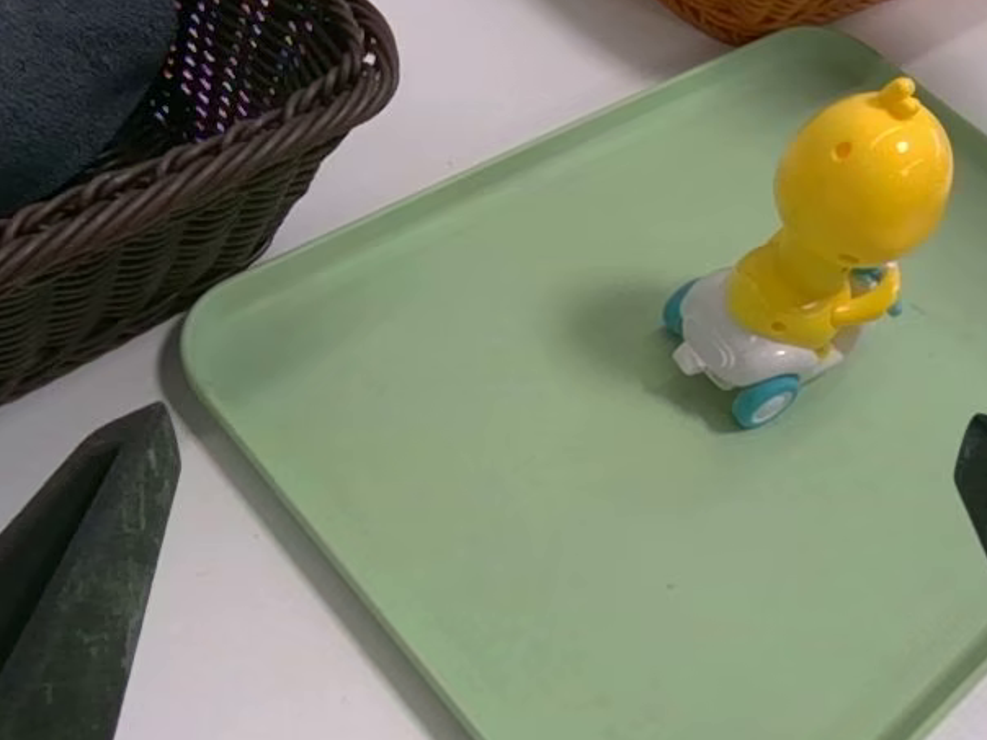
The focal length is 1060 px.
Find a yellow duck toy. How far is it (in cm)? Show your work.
Position in the image: (770, 316)
Endpoints: (719, 384), (930, 111)
Span in pixels = sqrt((930 - 719)**2 + (384 - 111)**2) = 345 px
Physical span ~ 11.0 cm
Distance = focal length * physical span / span in pixels = 1060 * 11.0 / 345 = 33.8 cm
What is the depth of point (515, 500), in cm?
36.0
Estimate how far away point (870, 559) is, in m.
0.368
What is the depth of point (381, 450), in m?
0.363
